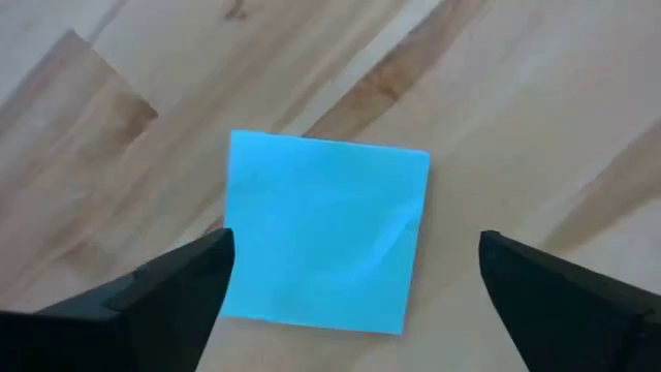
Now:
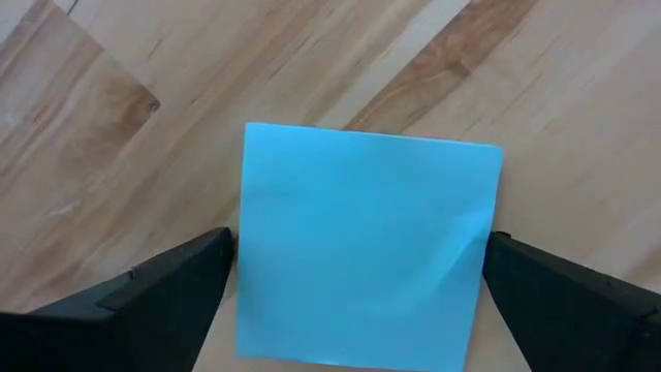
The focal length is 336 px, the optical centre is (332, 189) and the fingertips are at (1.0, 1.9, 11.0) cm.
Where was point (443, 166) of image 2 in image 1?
[380, 166]
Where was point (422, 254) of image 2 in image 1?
[366, 233]
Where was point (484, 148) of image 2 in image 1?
[415, 154]
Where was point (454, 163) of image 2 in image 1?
[389, 164]
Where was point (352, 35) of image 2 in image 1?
[309, 65]
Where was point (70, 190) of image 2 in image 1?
[84, 180]
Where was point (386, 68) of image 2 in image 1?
[334, 92]
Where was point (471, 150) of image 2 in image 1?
[404, 155]
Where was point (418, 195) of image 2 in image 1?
[362, 188]
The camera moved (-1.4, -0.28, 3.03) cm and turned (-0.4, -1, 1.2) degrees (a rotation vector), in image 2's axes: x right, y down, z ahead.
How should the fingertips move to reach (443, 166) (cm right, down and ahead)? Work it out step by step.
Same point in image 1: (380, 166)
Lens distortion: small
With the camera's turn undone = (380, 166) rotated by (0.4, 1, -1.2) degrees = (386, 163)
Shift in x = 386 - 443 = -57 px
Pixels from centre = 386 - 332 = 54 px
Depth = (focal length * move right - pixels from centre * move ahead) / shift = (336 * (-1.4) - 54 * 3.03) / (-57) = (-470.4 - 163.62) / (-57) = -634.02 / (-57) = 11.1 cm
Right of the camera = (x - centre x) * depth / focal length = (443 - 332) * 11.1 / 336 = 3.7 cm
Down from the camera = (y - centre y) * depth / focal length = (166 - 189) * 11.1 / 336 = -0.8 cm
Offset = (right, down, depth) - fingertips = (3.7, -0.8, 11.1) - (1.0, 1.9, 11.0) = (2.7, -2.7, 0.1) cm
Between the fingers? no
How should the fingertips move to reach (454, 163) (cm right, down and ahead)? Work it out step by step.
Same point in image 1: (389, 164)
Lens distortion: small
With the camera's turn undone = (389, 164) rotated by (0.4, 1, -1.2) degrees = (395, 160)
Shift in x = 395 - 454 = -59 px
Pixels from centre = 395 - 332 = 63 px
Depth = (focal length * move right - pixels from centre * move ahead) / shift = (336 * (-1.4) - 63 * 3.03) / (-59) = (-470.4 - 190.89) / (-59) = -661.29 / (-59) = 11.2 cm
Right of the camera = (x - centre x) * depth / focal length = (454 - 332) * 11.2 / 336 = 4.1 cm
Down from the camera = (y - centre y) * depth / focal length = (163 - 189) * 11.2 / 336 = -0.9 cm
Offset = (right, down, depth) - fingertips = (4.1, -0.9, 11.2) - (1.0, 1.9, 11.0) = (3.1, -2.8, 0.2) cm
Between the fingers? no
